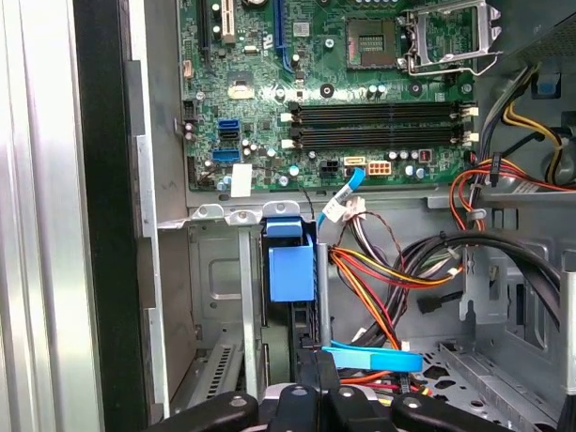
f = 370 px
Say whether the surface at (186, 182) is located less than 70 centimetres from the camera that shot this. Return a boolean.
true
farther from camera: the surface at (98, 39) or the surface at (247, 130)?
the surface at (247, 130)
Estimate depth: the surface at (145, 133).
16.2 centimetres
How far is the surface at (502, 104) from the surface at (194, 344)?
32.0 centimetres
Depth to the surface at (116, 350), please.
15.9 centimetres
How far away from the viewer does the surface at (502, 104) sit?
30.0 centimetres
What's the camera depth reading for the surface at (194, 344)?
30.8 centimetres
